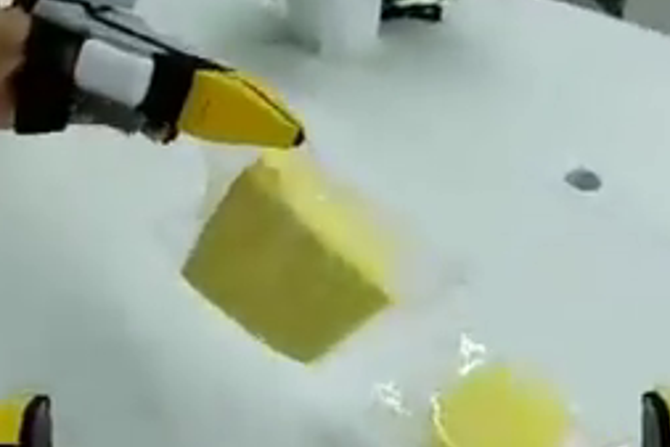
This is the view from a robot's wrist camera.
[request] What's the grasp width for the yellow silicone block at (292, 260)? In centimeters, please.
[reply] 8.3
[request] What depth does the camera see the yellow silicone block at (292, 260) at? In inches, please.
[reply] 9.6
